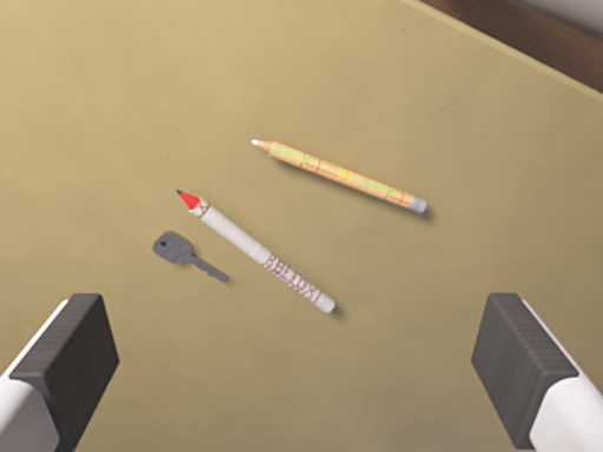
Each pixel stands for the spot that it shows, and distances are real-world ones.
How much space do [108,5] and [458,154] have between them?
0.186 m

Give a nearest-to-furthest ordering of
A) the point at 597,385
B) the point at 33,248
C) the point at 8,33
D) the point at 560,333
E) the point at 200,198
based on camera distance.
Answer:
the point at 8,33, the point at 200,198, the point at 33,248, the point at 560,333, the point at 597,385

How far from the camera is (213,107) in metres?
0.207

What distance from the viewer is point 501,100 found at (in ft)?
0.673

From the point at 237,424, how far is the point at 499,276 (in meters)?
0.286

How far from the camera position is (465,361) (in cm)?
34.0

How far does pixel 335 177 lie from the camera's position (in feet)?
0.730

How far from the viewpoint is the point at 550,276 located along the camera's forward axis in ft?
0.918

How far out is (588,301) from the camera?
0.970 ft

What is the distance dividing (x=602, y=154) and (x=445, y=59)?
0.109 m

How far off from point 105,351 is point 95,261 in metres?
0.183

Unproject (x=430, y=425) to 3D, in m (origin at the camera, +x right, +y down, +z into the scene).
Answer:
(0.128, 0.199, 0.405)

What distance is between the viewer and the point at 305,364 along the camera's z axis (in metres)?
0.342

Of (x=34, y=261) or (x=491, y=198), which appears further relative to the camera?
(x=34, y=261)

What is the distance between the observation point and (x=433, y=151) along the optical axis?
222 millimetres

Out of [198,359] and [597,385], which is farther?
[597,385]

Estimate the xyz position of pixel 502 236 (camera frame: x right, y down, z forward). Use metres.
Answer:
(0.127, 0.006, 0.258)
